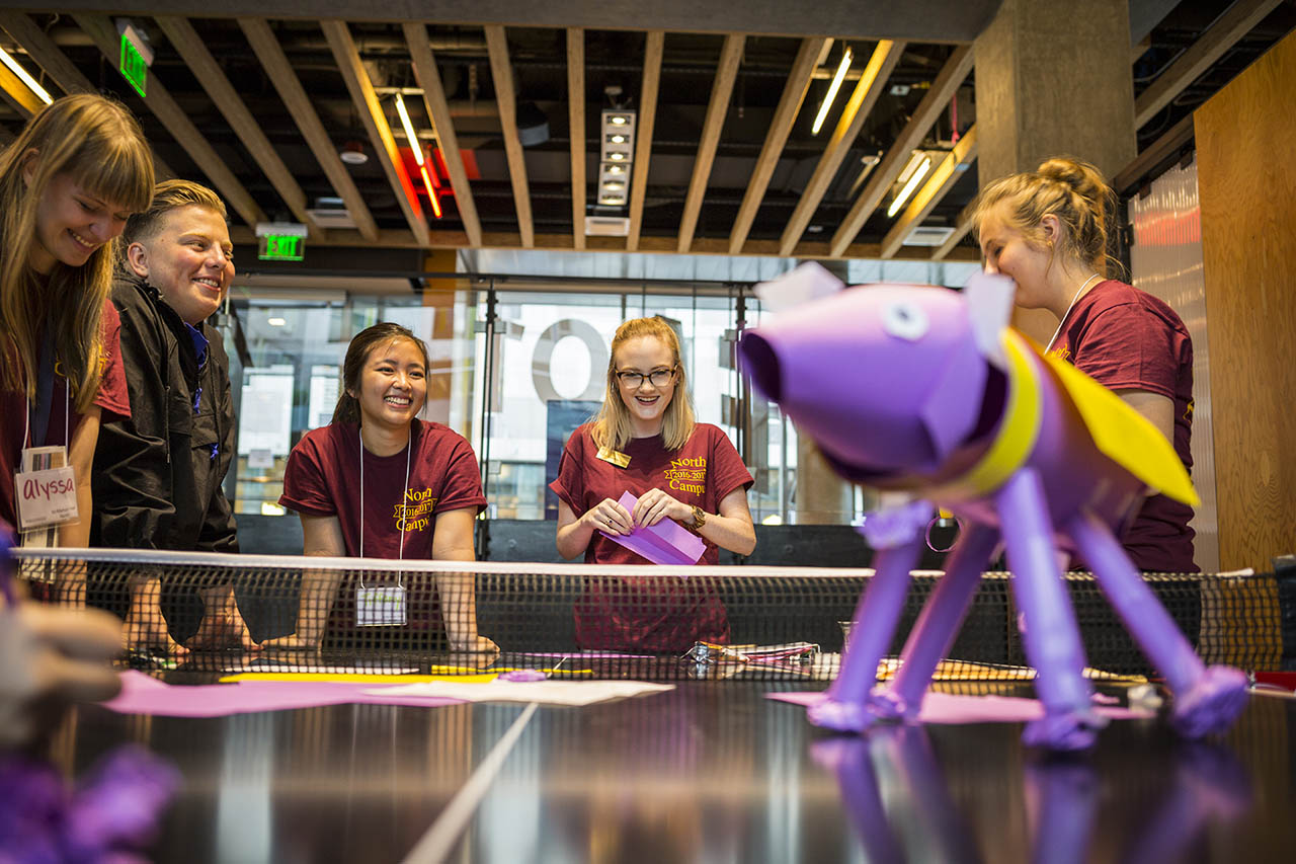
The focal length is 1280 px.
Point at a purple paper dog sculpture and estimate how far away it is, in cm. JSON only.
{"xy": [991, 475], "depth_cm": 103.6}
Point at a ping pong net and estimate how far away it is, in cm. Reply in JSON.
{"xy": [602, 613], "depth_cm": 161.4}
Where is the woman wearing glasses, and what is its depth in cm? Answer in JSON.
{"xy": [661, 486], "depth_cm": 263.7}
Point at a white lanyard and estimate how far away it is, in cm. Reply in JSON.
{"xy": [402, 501], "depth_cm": 259.4}
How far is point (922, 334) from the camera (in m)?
0.996
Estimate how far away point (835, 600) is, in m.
1.671
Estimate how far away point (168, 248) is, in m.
2.377
